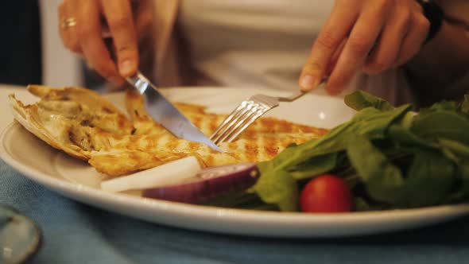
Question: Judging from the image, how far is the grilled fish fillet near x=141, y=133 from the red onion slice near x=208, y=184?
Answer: Around 15 centimetres.

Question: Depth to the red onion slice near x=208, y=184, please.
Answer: 34 centimetres from the camera.

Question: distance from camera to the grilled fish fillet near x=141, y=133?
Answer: It's about 48 centimetres away.

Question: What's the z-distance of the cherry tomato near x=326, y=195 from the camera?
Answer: 33 centimetres from the camera.

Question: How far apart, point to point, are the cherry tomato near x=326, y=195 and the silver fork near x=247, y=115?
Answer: 14 centimetres

